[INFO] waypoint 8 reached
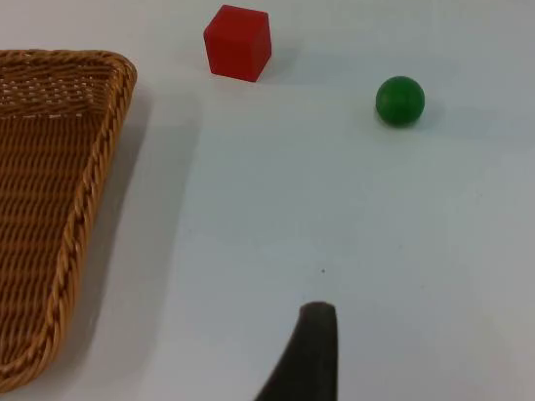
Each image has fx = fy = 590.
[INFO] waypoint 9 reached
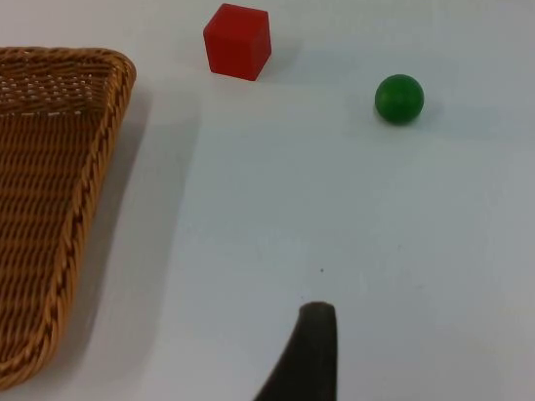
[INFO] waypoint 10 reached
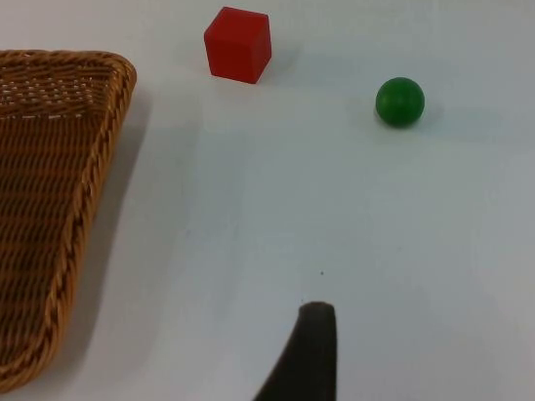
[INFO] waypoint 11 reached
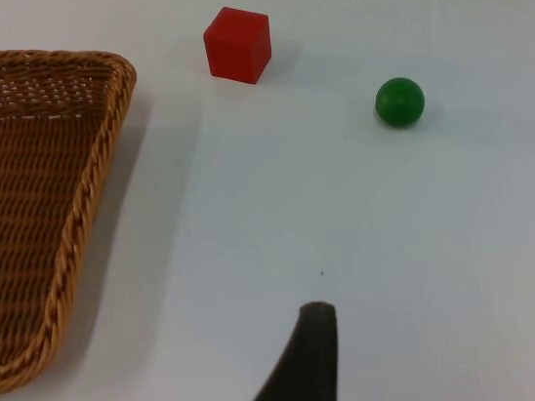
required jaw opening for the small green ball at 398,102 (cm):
4.2
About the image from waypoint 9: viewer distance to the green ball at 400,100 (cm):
51.3
